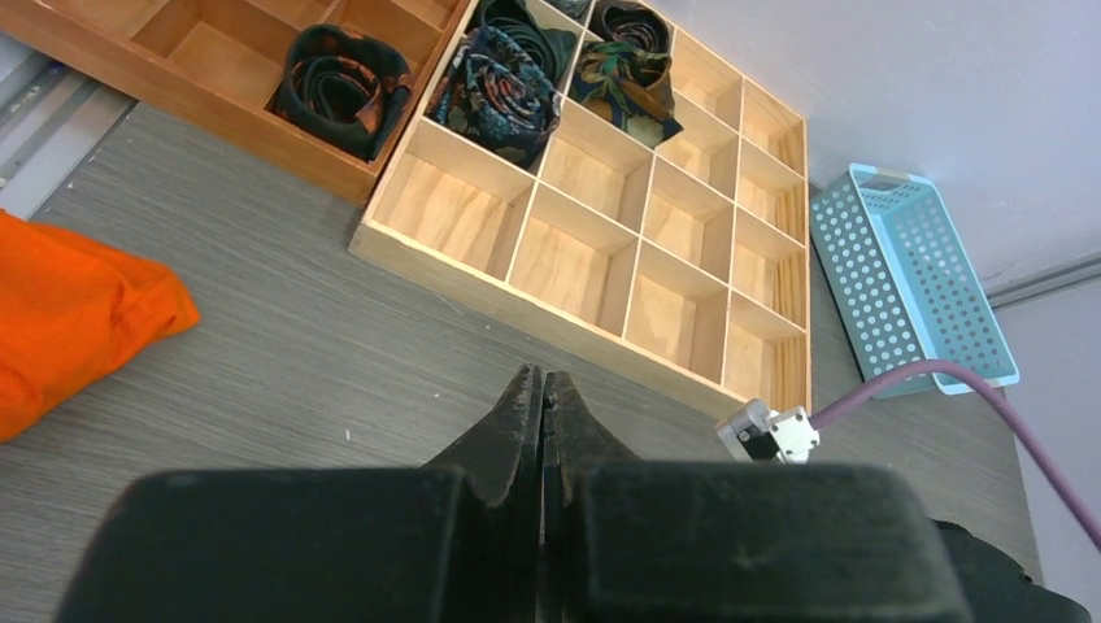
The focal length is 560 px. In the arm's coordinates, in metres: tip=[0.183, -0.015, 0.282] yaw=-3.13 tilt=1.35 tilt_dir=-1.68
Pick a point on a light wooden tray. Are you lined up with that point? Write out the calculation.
Light wooden tray: at (625, 247)
Going straight down, the gripper lands at: (347, 499)
Gap right in the image ≈ 0.207 m
Gap up in the image ≈ 0.234 m
Image right, in the arm's axes = (cos(yaw), sin(yaw)) = (cos(-3.13), sin(-3.13)) = (-1.000, -0.012)
Image up, in the arm's axes = (-sin(yaw), cos(yaw)) = (0.012, -1.000)
Move = gap right * image right + gap up * image up = 0.207 * (-1.000, -0.012) + 0.234 * (0.012, -1.000) = (-0.204, -0.236) m
New position = tip + move = (0.183, -0.015) + (-0.204, -0.236) = (-0.021, -0.251) m
Length of the move = sqrt((-0.204)^2 + (-0.236)^2) = 0.312 m
Lined up (within 0.02 m)? 0.312 >= 0.02, so no
